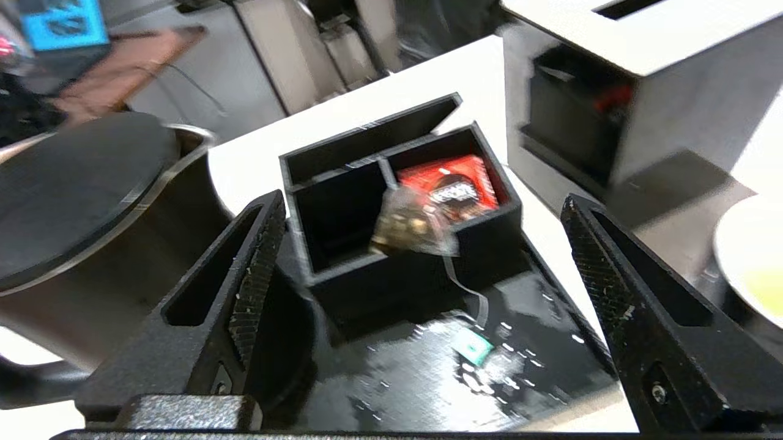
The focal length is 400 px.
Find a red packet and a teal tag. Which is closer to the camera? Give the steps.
Red packet: pixel (456, 183), depth ≈ 31.7 cm
Teal tag: pixel (472, 348), depth ≈ 27.4 cm
Depths: 27.4 < 31.7
Closer to the camera: teal tag
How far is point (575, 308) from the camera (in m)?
0.273
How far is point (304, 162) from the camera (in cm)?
33.2
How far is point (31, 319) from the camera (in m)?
0.164
